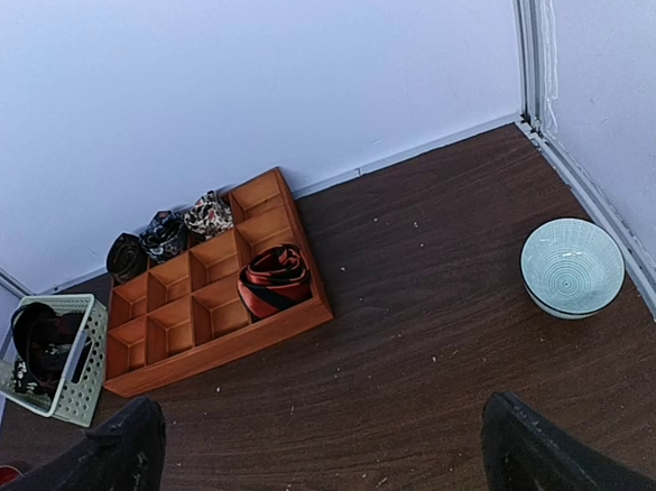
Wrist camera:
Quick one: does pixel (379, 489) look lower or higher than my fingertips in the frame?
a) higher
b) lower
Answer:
b)
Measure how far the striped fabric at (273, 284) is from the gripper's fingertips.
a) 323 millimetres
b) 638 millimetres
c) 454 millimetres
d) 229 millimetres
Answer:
a)
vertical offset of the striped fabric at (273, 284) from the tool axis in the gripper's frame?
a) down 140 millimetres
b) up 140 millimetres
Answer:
a)
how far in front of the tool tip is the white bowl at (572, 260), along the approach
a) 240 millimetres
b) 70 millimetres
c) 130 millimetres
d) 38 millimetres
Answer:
a)
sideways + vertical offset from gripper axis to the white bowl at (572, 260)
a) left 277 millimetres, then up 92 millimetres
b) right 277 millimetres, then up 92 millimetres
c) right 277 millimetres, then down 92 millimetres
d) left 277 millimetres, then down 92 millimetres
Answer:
c)
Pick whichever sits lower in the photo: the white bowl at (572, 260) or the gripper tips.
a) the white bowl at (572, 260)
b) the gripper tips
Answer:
b)
